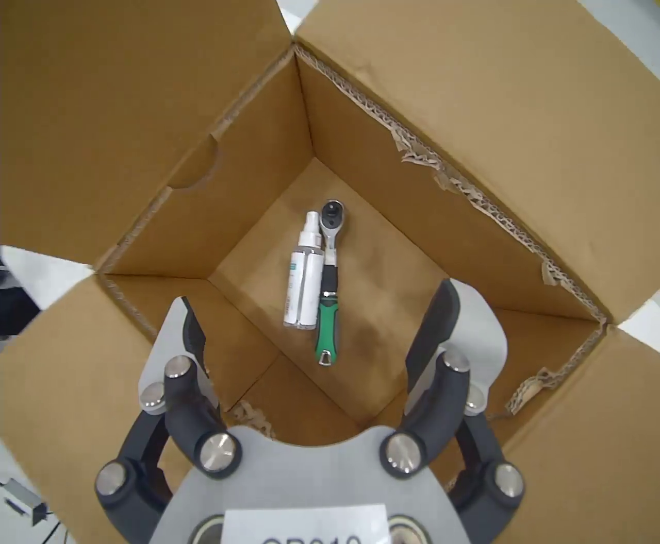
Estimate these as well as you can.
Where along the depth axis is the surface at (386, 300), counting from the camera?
31.5 centimetres.
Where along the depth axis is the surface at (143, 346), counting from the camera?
17.1 centimetres.
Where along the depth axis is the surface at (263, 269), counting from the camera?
33.1 centimetres.
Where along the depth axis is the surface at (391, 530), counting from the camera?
4.9 centimetres.
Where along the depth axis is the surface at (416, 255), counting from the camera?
31.3 centimetres.
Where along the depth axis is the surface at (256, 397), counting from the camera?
21.7 centimetres.
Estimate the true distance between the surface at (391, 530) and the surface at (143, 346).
18.8 centimetres.
